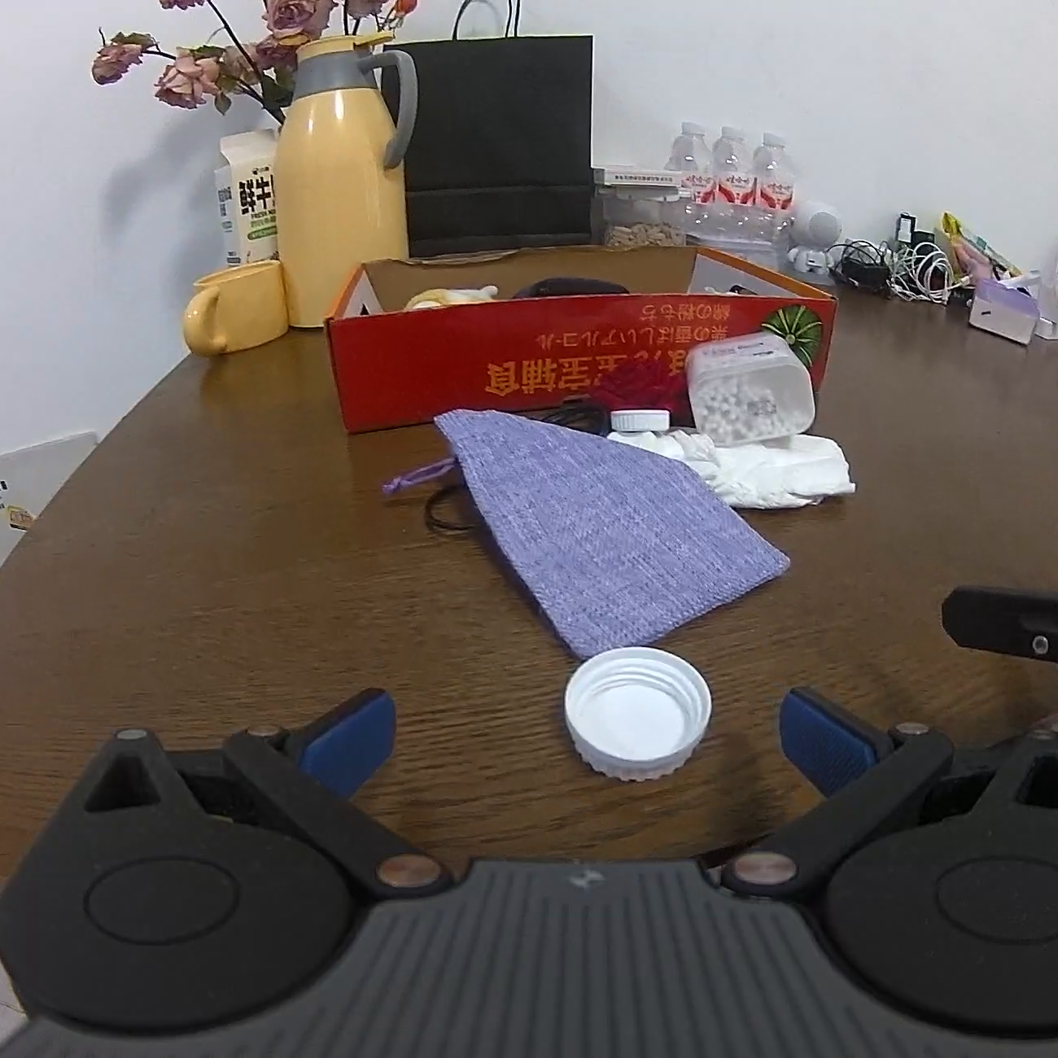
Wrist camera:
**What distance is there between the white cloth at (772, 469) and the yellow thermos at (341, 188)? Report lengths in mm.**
484 mm

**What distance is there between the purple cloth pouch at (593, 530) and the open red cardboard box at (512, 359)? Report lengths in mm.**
149 mm

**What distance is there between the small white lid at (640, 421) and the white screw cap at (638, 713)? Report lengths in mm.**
171 mm

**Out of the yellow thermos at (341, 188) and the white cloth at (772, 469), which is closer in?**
the white cloth

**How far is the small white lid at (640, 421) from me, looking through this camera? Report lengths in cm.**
29.9 cm

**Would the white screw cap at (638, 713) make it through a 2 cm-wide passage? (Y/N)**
N

